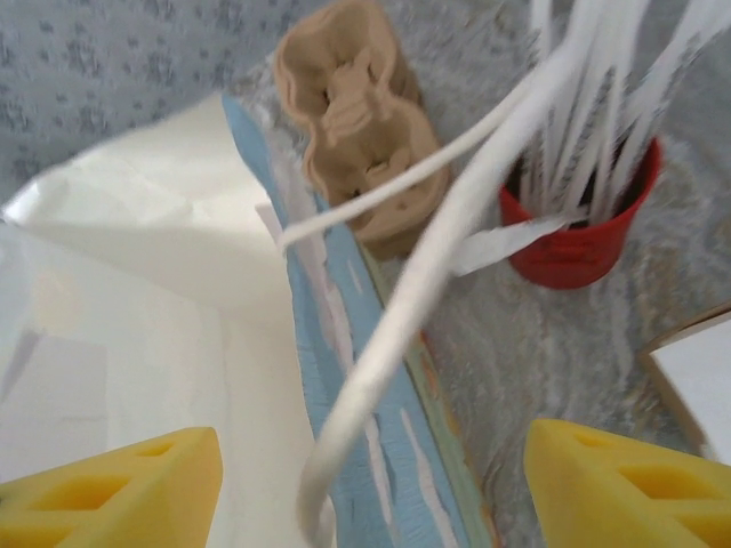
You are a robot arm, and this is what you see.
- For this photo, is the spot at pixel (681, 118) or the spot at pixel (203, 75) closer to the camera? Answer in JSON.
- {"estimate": "spot at pixel (681, 118)"}
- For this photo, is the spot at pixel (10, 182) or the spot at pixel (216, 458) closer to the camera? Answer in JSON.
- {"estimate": "spot at pixel (216, 458)"}
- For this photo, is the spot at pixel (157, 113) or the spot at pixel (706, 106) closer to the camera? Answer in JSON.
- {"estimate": "spot at pixel (706, 106)"}
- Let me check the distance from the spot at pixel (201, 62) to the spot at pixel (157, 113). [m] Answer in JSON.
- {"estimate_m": 0.099}
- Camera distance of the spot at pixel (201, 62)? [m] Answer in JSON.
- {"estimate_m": 0.607}
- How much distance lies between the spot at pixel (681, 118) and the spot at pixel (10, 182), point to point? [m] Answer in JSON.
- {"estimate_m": 0.789}
